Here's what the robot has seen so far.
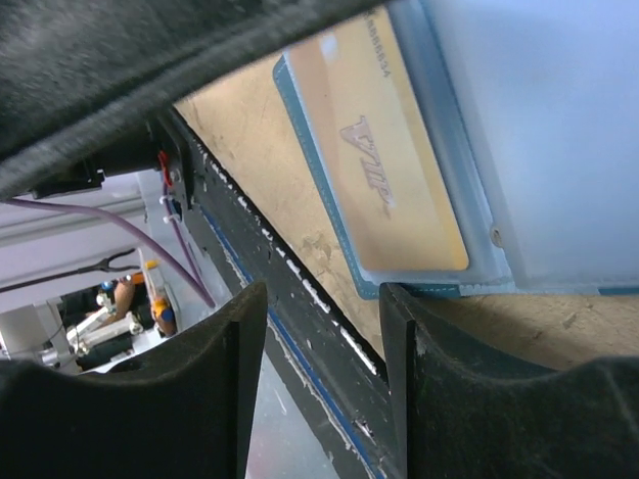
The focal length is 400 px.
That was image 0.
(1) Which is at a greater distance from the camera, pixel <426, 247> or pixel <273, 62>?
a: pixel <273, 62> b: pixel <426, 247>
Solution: a: pixel <273, 62>
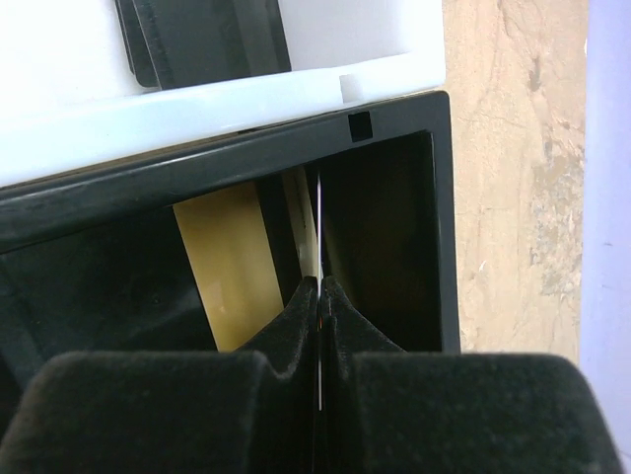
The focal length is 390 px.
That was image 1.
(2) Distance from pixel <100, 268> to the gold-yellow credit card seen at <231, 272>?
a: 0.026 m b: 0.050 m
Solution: b: 0.050 m
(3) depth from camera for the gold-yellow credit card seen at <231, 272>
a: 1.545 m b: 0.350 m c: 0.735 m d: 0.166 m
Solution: d: 0.166 m
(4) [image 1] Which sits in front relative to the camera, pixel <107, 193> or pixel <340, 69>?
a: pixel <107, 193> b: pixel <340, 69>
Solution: a: pixel <107, 193>
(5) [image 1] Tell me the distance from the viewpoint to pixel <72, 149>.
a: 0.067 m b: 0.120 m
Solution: a: 0.067 m
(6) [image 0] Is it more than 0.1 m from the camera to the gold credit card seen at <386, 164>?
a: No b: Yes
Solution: b: Yes
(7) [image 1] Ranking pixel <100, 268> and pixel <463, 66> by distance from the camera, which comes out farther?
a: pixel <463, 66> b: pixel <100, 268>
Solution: a: pixel <463, 66>
